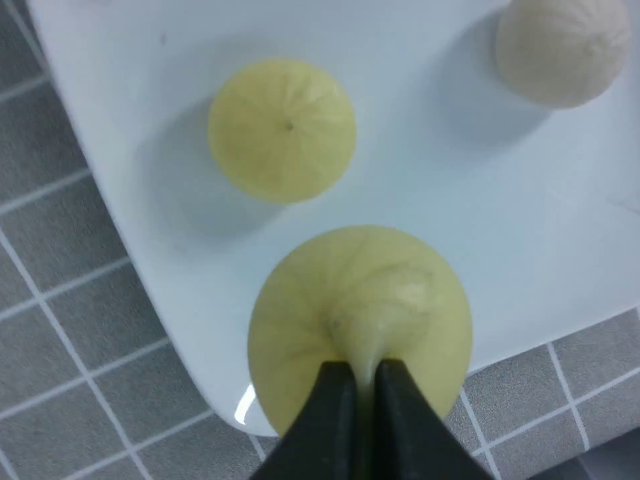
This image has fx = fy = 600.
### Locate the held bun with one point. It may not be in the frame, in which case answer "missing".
(x=366, y=286)

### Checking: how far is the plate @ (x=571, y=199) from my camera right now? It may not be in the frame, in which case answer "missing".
11 in

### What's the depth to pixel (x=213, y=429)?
10 in

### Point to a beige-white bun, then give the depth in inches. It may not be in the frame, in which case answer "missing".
(x=562, y=53), 9 in

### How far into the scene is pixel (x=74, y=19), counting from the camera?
9 in

